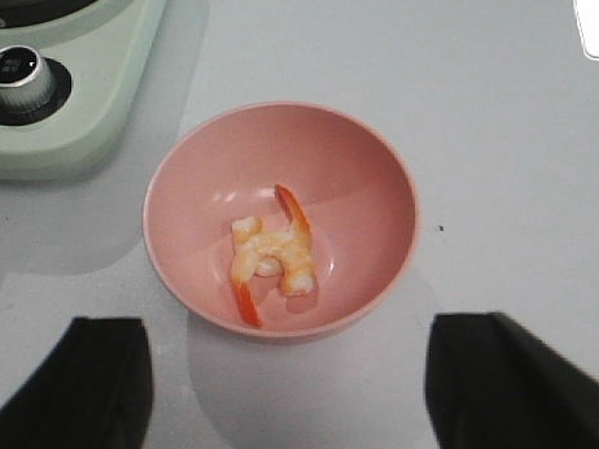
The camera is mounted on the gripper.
What distance is the spot at pixel x=326, y=186 from the camera at? In mm, please.
~366 millimeters.
distance the spot at pixel x=326, y=186 and the spot at pixel x=55, y=367
In mm, please.
~282 millimeters.
nearer the camera? the spot at pixel x=55, y=367 or the spot at pixel x=26, y=280
The spot at pixel x=55, y=367.
Report the depth value at the spot at pixel x=387, y=430. In mm, please.
~319 millimeters.
How far off is the spot at pixel x=582, y=330 from whoever took this picture? In mm, please.
~346 millimeters.
Estimate depth: the spot at pixel x=105, y=230. In mm, please.
~372 millimeters.
What is the distance between the camera and the spot at pixel x=78, y=270? In mm, please.
~358 millimeters.
